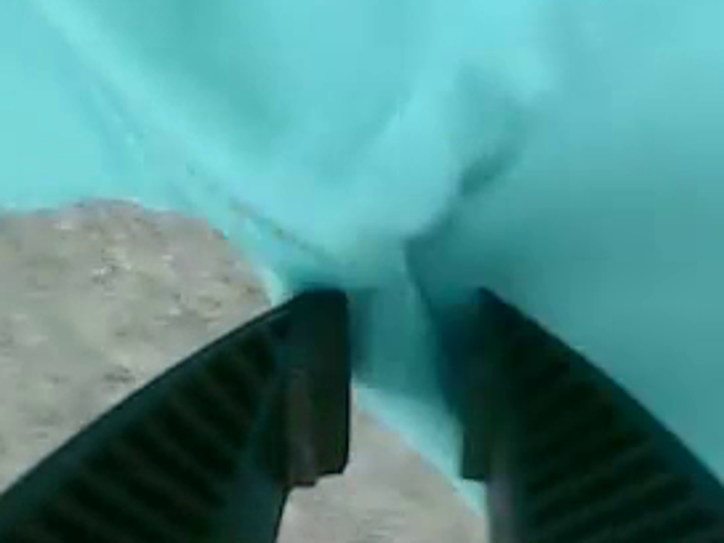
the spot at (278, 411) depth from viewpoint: 11.8 cm
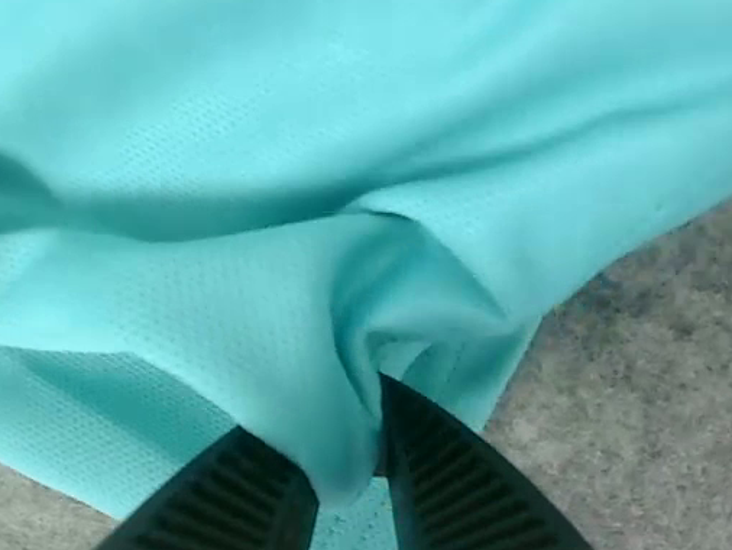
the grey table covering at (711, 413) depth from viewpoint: 14.2 cm
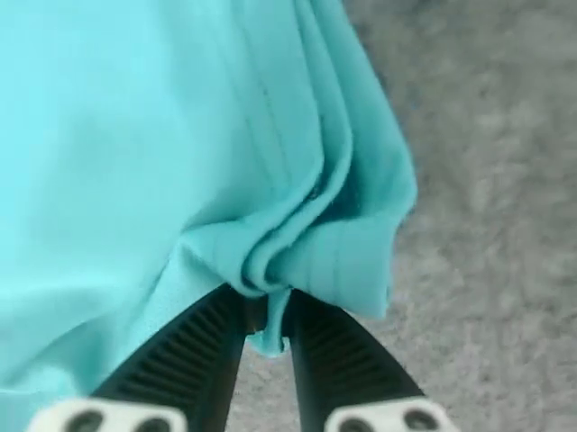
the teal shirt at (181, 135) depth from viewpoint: 11.0 cm
